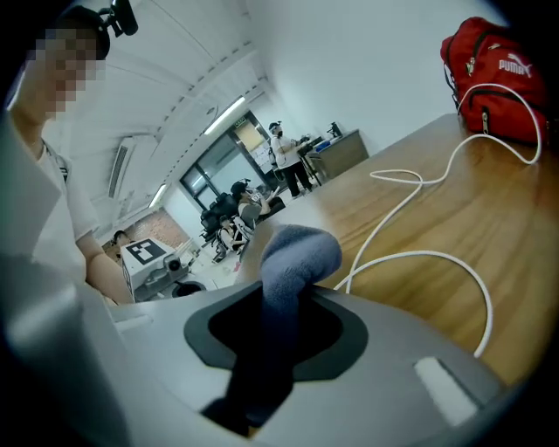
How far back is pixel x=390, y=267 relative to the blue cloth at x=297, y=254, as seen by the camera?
Roughly 0.021 m

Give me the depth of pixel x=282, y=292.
Roughly 0.079 m

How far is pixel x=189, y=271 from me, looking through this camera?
Roughly 0.196 m

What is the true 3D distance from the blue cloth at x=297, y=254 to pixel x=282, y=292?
Roughly 0.030 m

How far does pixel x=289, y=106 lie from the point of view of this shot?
Roughly 2.418 m

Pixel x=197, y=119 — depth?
Roughly 2.190 m

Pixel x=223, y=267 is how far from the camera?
Roughly 2.317 m

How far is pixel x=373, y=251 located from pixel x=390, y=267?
Roughly 0.034 m

